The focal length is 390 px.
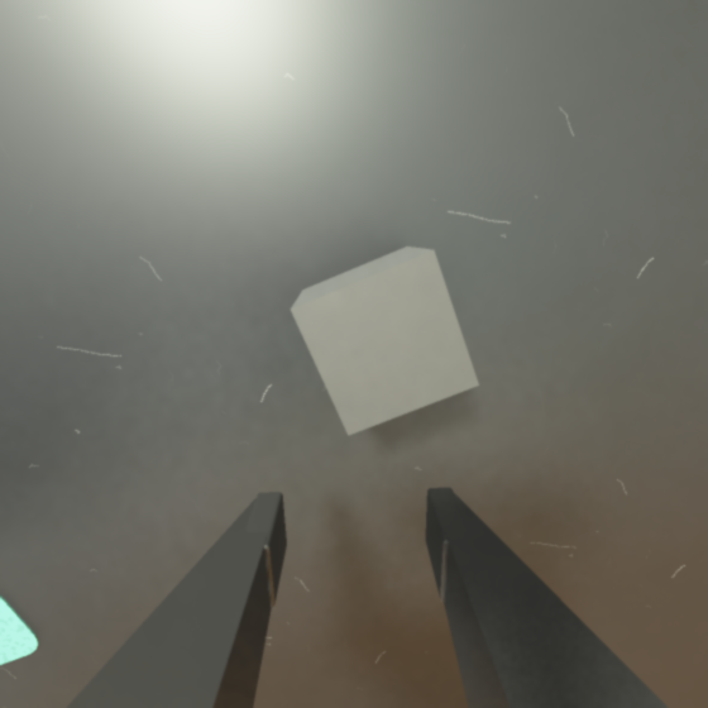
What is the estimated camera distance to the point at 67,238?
0.471 feet

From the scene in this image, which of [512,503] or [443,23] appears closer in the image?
[443,23]

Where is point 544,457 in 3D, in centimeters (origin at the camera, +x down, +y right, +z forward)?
(4.7, 8.6, 17.8)

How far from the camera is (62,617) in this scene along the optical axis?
193 mm

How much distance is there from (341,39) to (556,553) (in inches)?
9.31

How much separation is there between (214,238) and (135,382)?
6.8 cm

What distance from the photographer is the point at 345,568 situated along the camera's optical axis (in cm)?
19.2

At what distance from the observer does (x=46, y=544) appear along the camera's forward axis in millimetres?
181

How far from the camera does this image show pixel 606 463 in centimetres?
18.1

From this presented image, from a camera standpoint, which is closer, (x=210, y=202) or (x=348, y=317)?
(x=348, y=317)

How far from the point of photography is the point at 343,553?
0.620 ft

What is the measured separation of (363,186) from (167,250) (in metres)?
0.076

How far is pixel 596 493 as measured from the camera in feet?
0.608

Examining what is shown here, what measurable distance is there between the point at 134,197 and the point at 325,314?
88 mm

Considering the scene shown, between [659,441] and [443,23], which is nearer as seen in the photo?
[443,23]

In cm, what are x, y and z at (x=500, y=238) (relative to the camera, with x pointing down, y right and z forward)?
(-4.4, 5.6, 15.0)

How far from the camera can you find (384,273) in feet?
0.359
